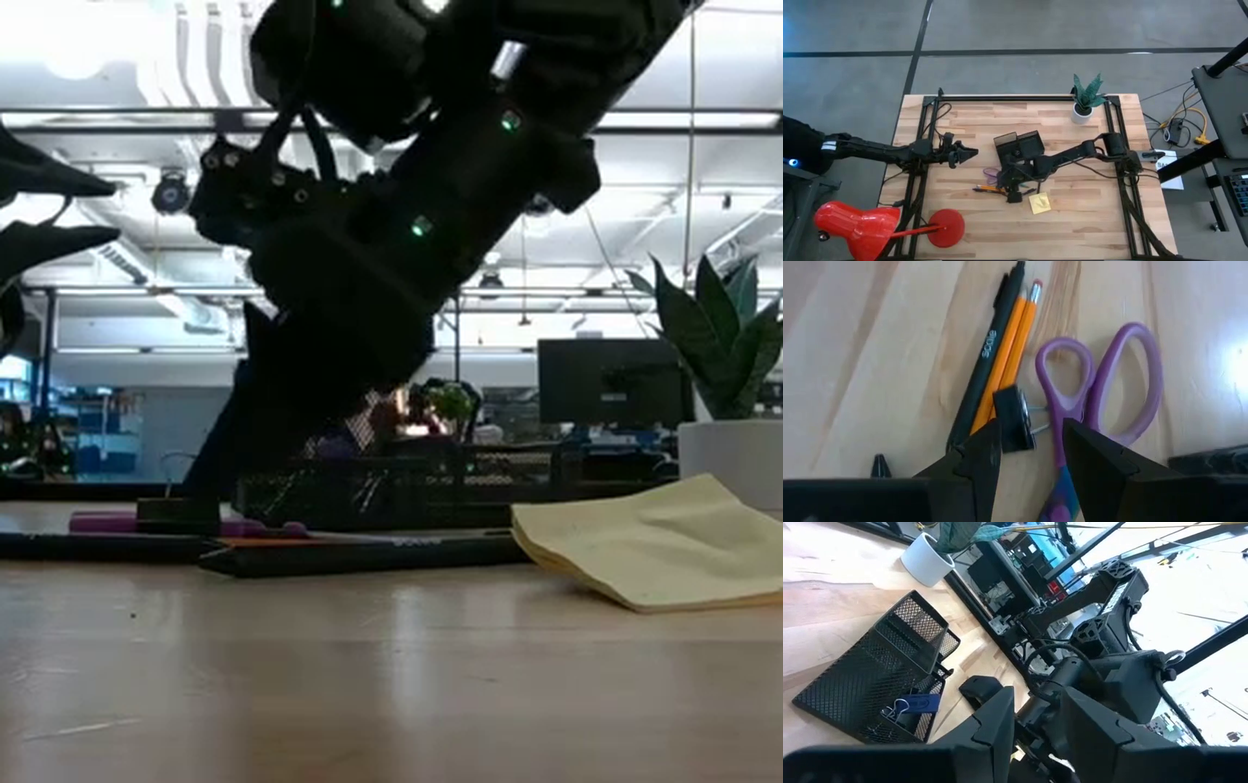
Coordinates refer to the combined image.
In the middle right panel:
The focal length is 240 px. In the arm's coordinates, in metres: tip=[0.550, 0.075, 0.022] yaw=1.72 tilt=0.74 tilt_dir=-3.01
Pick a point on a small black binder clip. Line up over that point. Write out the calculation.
Small black binder clip: pixel (1015, 418)
Going straight down, the gripper lands at: (1034, 437)
Gap right in the picture ≈ -0.010 m
Gap up in the picture ≈ 0.010 m
Picture right, in the arm's axes = (cos(yaw), sin(yaw)) = (cos(1.72), sin(1.72)) = (-0.149, 0.989)
Picture up, in the arm's axes = (-sin(yaw), cos(yaw)) = (-0.989, -0.149)
Move = gap right · picture right + gap up · picture up = -0.010 · (-0.149, 0.989) + 0.010 · (-0.989, -0.149) = (-0.008, -0.011) m
Target = tip + move = (0.550, 0.075) + (-0.008, -0.011) = (0.542, 0.064) m
Distance to move = √((-0.008)² + (-0.011)²) = 0.014 m
Already lined up (within 0.02 m)? 0.014 < 0.02, so yes
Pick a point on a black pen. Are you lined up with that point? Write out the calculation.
Black pen: pixel (986, 355)
Going straight down, the gripper lands at: (1034, 437)
Gap right in the picture ≈ -0.026 m
Gap up in the picture ≈ 0.046 m
Picture right, in the arm's axes = (cos(yaw), sin(yaw)) = (cos(1.72), sin(1.72)) = (-0.149, 0.989)
Picture up, in the arm's axes = (-sin(yaw), cos(yaw)) = (-0.989, -0.149)
Move = gap right · picture right + gap up · picture up = -0.026 · (-0.149, 0.989) + 0.046 · (-0.989, -0.149) = (-0.042, -0.033) m
Target = tip + move = (0.550, 0.075) + (-0.042, -0.033) = (0.508, 0.042) m
Distance to move = √((-0.042)² + (-0.033)²) = 0.053 m
Lined up (within 0.02 m)? 0.053 ≥ 0.02, so no
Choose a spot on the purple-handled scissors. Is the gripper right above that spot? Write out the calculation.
Purple-handled scissors: pixel (1102, 385)
Going straight down, the gripper lands at: (1034, 437)
Gap right in the picture ≈ 0.038 m
Gap up in the picture ≈ 0.029 m
Picture right, in the arm's axes = (cos(yaw), sin(yaw)) = (cos(1.72), sin(1.72)) = (-0.149, 0.989)
Picture up, in the arm's axes = (-sin(yaw), cos(yaw)) = (-0.989, -0.149)
Move = gap right · picture right + gap up · picture up = 0.038 · (-0.149, 0.989) + 0.029 · (-0.989, -0.149) = (-0.034, 0.033) m
Target = tip + move = (0.550, 0.075) + (-0.034, 0.033) = (0.516, 0.108) m
Distance to move = √((-0.034)² + 0.033²) = 0.047 m
Lined up (within 0.02 m)? 0.047 ≥ 0.02, so no
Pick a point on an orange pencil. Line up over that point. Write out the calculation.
Orange pencil: pixel (1003, 362)
Going straight down, the gripper lands at: (1034, 437)
Gap right in the picture ≈ -0.017 m
Gap up in the picture ≈ 0.043 m
Picture right, in the arm's axes = (cos(yaw), sin(yaw)) = (cos(1.72), sin(1.72)) = (-0.149, 0.989)
Picture up, in the arm's axes = (-sin(yaw), cos(yaw)) = (-0.989, -0.149)
Move = gap right · picture right + gap up · picture up = -0.017 · (-0.149, 0.989) + 0.043 · (-0.989, -0.149) = (-0.040, -0.023) m
Target = tip + move = (0.550, 0.075) + (-0.040, -0.023) = (0.510, 0.052) m
Distance to move = √((-0.040)² + (-0.023)²) = 0.046 m
Already lined up (within 0.02 m)? 0.046 ≥ 0.02, so no
